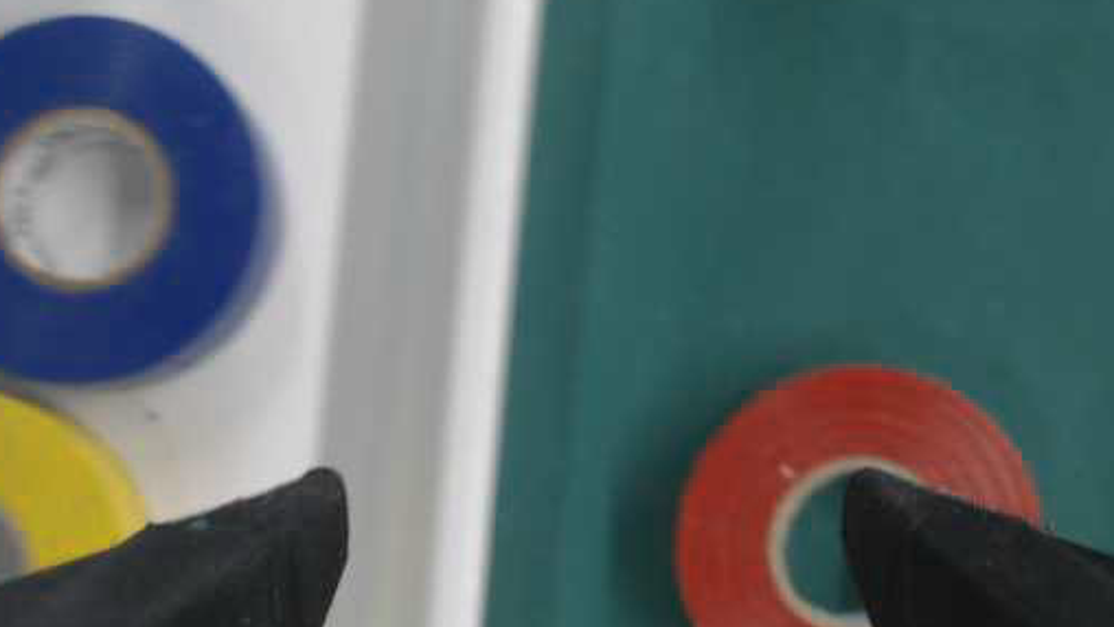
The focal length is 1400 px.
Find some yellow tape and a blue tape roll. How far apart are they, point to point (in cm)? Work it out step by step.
Yellow tape: pixel (62, 492), depth: about 28.1 cm
Blue tape roll: pixel (38, 329), depth: about 28.3 cm
Difference across the image: about 3.3 cm
Depth difference = 28.3 - 28.1 = 0.2 cm
Straight-line distance = sqrt(difference across the image^2 + depth difference^2) = sqrt(3.3^2 + 0.2^2) = 3.3 cm
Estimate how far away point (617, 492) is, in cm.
30.4
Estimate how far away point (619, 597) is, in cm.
30.3
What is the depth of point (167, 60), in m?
0.285
